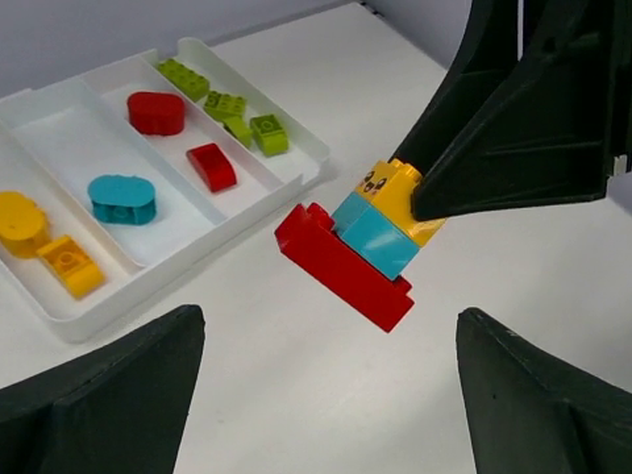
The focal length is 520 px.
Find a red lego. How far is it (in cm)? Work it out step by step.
Position in the image: (307, 240)
Endpoints: (287, 218), (402, 316)
Span in pixels = √((402 − 287)² + (316 − 218)²) = 151 px
Physical span ≈ 6.7 cm
Distance from the camera = focal length × physical span ÷ span in pixels = 520 × 6.7 ÷ 151 = 23.1 cm
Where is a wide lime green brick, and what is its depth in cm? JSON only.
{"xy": [194, 84], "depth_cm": 63.2}
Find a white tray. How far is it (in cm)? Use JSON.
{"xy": [38, 144], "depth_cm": 55.4}
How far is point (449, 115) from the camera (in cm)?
24.1
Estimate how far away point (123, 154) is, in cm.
57.1
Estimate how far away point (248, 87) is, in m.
0.643
